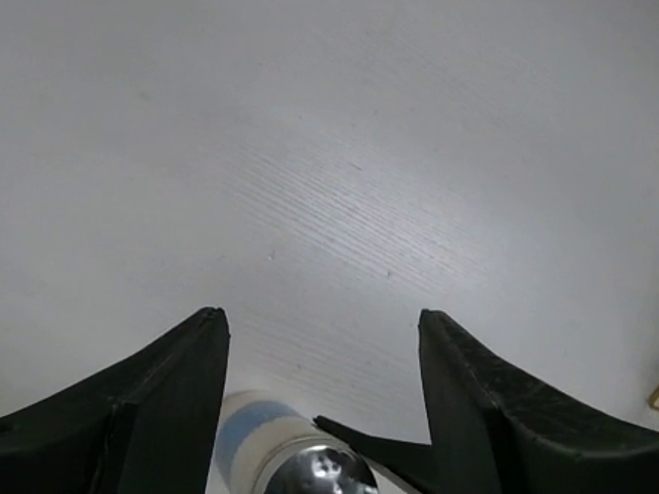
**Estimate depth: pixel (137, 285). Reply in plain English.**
Pixel (137, 285) has a depth from the camera of 38.1 centimeters.

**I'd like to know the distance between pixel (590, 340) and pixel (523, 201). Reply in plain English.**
Measured in 3D, the distance from pixel (590, 340) to pixel (523, 201) is 13.5 centimeters.

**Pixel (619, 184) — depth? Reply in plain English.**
From the lens, pixel (619, 184) is about 50.1 centimeters away.

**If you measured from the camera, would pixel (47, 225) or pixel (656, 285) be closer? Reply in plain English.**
In this photo, of pixel (47, 225) and pixel (656, 285), the one closer to the camera is pixel (47, 225).

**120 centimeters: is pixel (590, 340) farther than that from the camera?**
No.

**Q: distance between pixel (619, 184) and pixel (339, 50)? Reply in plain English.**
Pixel (339, 50) lies at a distance from pixel (619, 184) of about 27.1 centimeters.

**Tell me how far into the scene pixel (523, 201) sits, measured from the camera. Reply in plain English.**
Pixel (523, 201) is at a depth of 47.1 centimeters.

